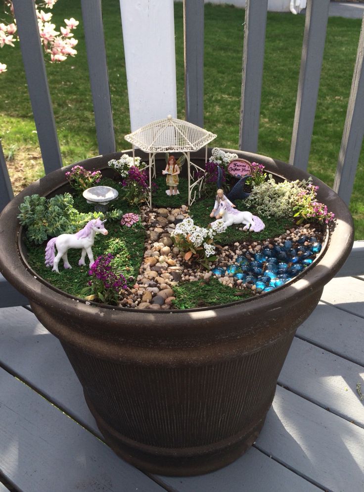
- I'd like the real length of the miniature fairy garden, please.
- 18.6 inches
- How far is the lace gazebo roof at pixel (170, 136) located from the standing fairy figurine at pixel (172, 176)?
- 3.3 inches
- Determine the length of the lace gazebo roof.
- 5.7 inches
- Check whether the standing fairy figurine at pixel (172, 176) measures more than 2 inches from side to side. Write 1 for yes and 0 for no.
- 0
